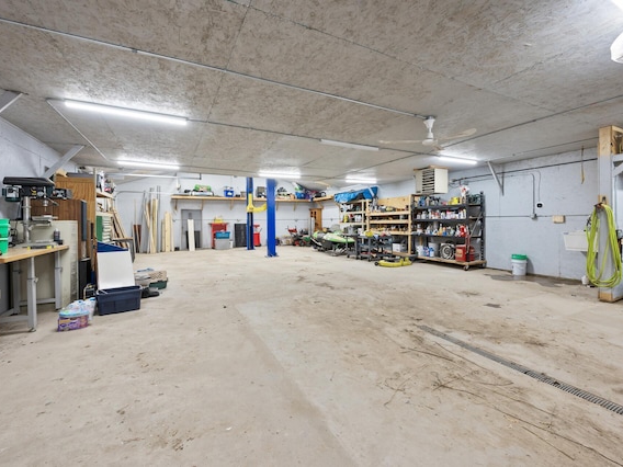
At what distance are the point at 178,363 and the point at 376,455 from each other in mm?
1760

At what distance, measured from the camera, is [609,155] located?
13.0 feet

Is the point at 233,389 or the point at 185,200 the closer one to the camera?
the point at 233,389

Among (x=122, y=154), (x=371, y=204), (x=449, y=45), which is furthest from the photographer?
(x=371, y=204)

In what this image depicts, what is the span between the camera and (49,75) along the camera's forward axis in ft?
9.60

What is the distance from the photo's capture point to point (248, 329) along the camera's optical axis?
313 centimetres

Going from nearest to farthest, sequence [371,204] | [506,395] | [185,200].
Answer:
[506,395], [371,204], [185,200]

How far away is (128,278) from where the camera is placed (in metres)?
4.25

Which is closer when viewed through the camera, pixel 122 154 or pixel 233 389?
pixel 233 389

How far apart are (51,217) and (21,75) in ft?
5.62

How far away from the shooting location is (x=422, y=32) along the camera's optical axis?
7.02 feet

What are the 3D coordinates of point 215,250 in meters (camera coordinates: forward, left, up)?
(12.12, 4.01, -0.71)

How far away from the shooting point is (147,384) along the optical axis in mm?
2106

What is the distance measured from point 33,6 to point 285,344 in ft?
10.3

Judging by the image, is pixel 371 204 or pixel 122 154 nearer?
pixel 122 154

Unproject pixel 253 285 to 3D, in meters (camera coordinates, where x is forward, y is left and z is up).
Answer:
(5.29, 1.05, -0.97)

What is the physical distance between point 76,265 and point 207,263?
4.03 metres

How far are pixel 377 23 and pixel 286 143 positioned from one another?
11.3ft

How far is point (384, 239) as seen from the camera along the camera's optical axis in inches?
347

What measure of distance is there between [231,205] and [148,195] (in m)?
3.32

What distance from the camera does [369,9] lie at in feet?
6.31

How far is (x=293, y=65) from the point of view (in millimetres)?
2663

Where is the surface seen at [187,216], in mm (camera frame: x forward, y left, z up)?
(12620, 5398, 747)
